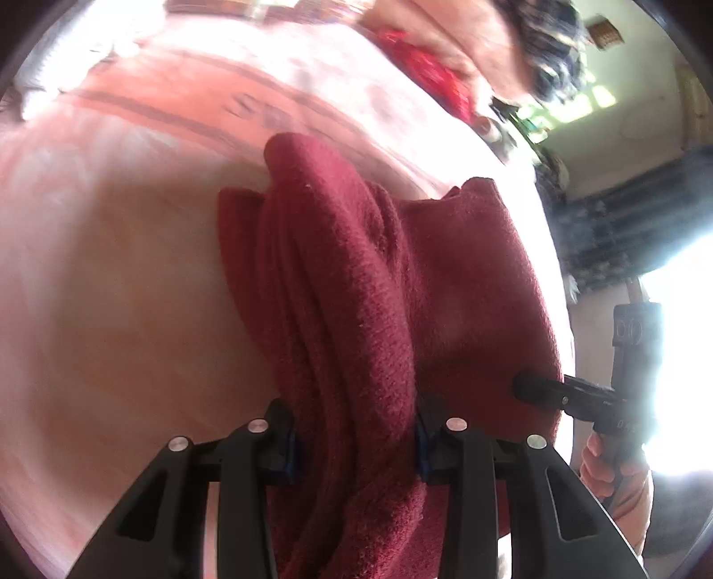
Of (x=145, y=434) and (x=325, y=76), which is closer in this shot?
(x=145, y=434)

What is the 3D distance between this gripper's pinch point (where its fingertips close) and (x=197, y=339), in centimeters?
9.8

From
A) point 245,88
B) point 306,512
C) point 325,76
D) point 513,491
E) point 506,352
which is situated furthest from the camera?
point 325,76

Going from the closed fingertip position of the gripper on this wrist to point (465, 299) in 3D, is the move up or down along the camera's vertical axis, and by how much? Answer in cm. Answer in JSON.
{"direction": "up", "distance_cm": 3.6}

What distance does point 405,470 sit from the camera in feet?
0.262

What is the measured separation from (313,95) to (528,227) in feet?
1.826

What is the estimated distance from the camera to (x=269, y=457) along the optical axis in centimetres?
7.0

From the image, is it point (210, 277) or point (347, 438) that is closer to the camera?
point (347, 438)

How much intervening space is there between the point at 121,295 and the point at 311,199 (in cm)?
13.1

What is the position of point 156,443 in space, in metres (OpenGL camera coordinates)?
(-0.119, -0.085, -0.114)

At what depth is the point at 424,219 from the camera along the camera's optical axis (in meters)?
0.207

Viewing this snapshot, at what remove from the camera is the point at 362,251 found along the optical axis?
10.9cm

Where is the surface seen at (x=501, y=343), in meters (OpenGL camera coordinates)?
(0.102, -0.029, -0.170)

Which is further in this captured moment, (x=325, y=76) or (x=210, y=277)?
(x=325, y=76)

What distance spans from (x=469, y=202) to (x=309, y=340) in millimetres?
205

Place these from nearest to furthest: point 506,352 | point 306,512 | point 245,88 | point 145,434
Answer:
point 306,512, point 145,434, point 506,352, point 245,88

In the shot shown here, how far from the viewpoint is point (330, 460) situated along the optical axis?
0.085 meters

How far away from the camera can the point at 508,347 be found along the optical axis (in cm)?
17.0

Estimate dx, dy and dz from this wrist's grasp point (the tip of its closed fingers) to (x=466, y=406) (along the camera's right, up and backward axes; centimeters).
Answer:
(7.1, -3.2, -2.5)

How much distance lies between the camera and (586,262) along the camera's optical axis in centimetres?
163.9

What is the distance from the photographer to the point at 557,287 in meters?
0.617

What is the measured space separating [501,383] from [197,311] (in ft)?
0.680

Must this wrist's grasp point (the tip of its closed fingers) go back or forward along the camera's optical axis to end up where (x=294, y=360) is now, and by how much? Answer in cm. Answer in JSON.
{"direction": "back", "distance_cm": 3.4}

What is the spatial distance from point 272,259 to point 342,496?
0.100 meters

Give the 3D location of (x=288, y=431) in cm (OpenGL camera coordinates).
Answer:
(-2.2, -4.3, -8.1)

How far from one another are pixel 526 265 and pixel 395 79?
43.1cm

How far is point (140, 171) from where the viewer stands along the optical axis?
13.5cm
